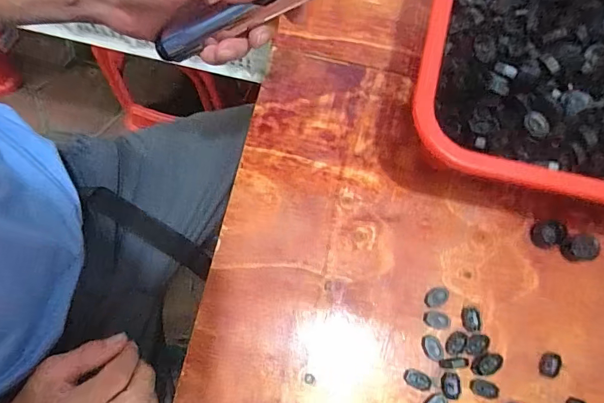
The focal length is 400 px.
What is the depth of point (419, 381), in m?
0.341
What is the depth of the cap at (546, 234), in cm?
37.8
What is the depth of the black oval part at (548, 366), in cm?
35.2
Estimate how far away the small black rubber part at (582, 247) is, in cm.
36.6
